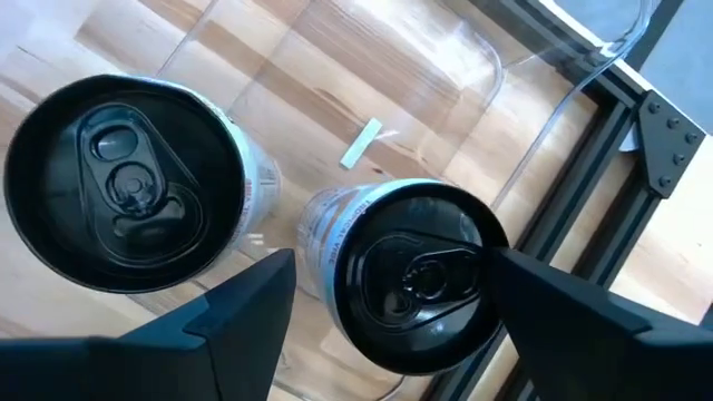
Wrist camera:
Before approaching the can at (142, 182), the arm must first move 6.6 cm to the left and 2.9 cm up.
